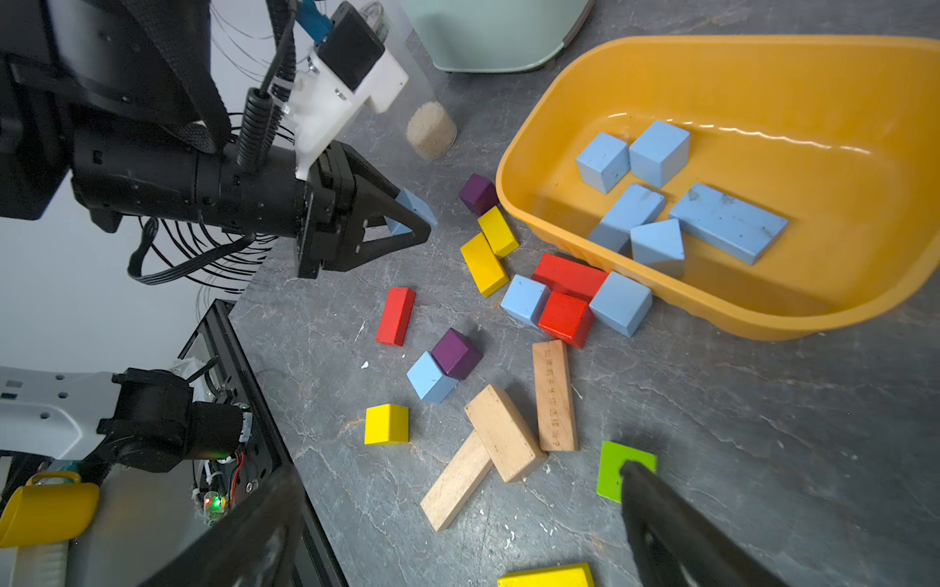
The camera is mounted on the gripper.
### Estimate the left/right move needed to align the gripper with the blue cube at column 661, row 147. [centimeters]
15.1 centimeters right, more or less.

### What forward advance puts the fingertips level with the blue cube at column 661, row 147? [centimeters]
Around 20.8 centimeters to go.

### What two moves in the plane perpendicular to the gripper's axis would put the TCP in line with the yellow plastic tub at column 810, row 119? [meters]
Move the gripper 0.232 meters right and 0.086 meters up.

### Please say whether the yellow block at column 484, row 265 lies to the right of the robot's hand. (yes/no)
Yes.

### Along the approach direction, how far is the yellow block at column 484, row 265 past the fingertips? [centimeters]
23.7 centimeters or so.

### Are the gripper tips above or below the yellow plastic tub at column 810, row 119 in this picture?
In the picture, the gripper tips are below the yellow plastic tub at column 810, row 119.

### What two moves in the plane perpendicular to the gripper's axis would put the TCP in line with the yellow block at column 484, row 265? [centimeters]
To center the yellow block at column 484, row 265 on the tool axis, the gripper moves 2.2 centimeters right and 3.5 centimeters down.

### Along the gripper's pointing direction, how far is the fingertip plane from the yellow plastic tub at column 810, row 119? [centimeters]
18.2 centimeters.

